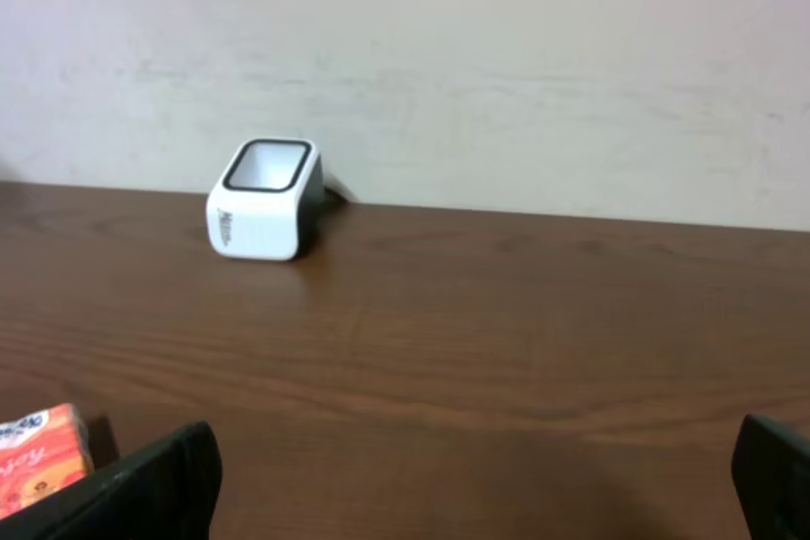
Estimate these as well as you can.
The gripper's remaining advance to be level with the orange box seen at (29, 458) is 12.0 cm.
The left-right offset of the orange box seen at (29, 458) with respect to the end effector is 22.0 cm to the left.
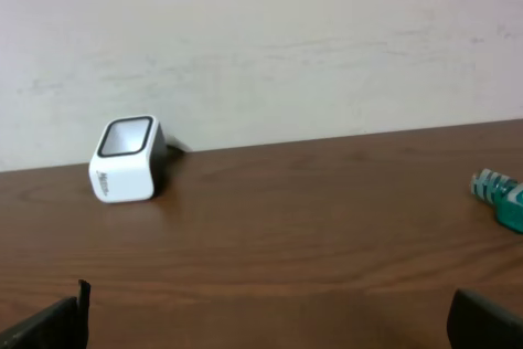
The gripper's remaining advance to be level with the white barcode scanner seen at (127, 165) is 37.5 cm.
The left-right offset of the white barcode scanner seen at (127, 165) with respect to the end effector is 17.9 cm to the left.
